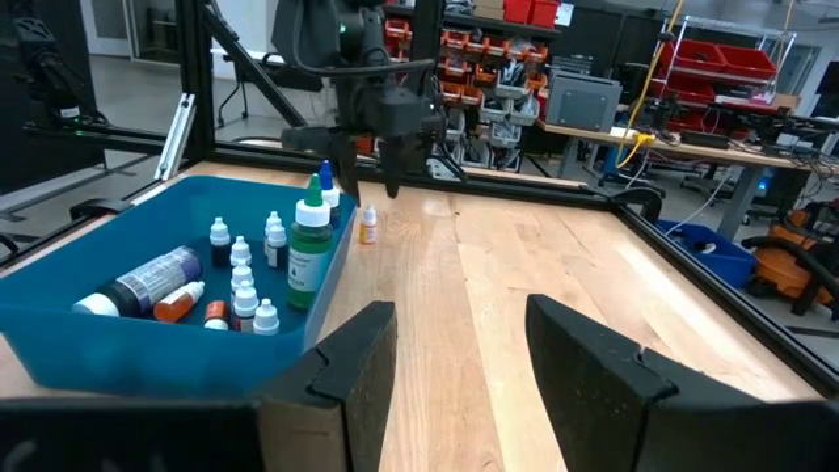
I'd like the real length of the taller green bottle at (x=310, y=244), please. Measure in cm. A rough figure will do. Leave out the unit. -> 12
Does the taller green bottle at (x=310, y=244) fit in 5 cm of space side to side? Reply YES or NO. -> YES
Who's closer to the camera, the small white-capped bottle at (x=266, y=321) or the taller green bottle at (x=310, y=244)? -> small white-capped bottle
